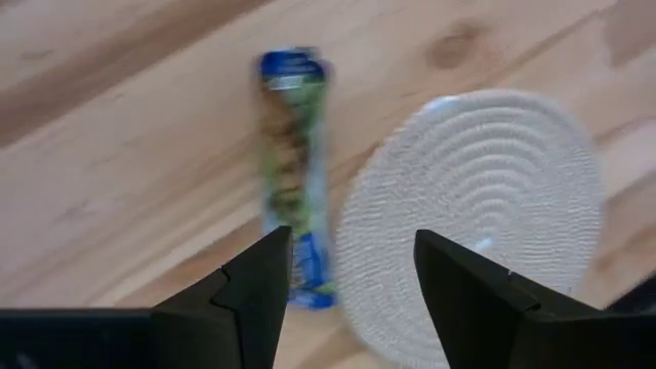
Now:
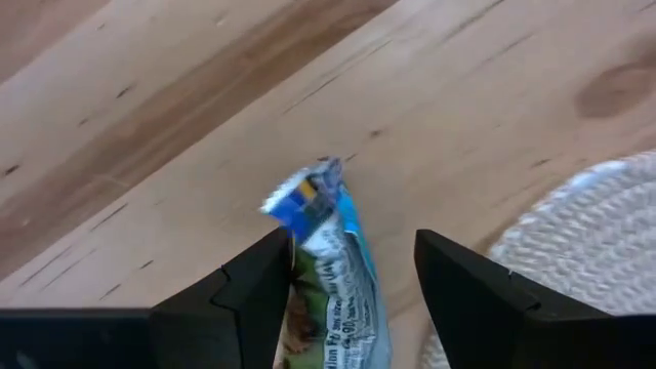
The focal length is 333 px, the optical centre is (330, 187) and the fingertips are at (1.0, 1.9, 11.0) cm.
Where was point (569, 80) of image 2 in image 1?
[422, 41]
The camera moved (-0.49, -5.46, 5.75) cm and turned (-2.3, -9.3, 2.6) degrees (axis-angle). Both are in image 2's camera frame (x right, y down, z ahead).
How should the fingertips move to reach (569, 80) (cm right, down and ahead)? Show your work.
Same point in image 1: (422, 41)
Lens distortion: small
Without the rotation = (422, 41) rotated by (2.3, 9.3, -2.6) degrees = (478, 10)
Shift in x = 478 - 569 = -91 px
Pixels from centre = 478 - 330 = 148 px
Depth = (focal length * move right - pixels from centre * move ahead) / shift = (333 * (-0.49) - 148 * 5.75) / (-91) = (-163.17 - 851) / (-91) = -1014.17 / (-91) = 11.1 cm
Right of the camera = (x - centre x) * depth / focal length = (569 - 330) * 11.1 / 333 = 8.0 cm
Down from the camera = (y - centre y) * depth / focal length = (80 - 187) * 11.1 / 333 = -3.6 cm
From the fingertips = (right, down, depth) - fingertips = (8.0, -3.6, 11.1) - (1.0, 1.9, 11.0) = (7.0, -5.5, 0.1) cm
Between the fingers? no
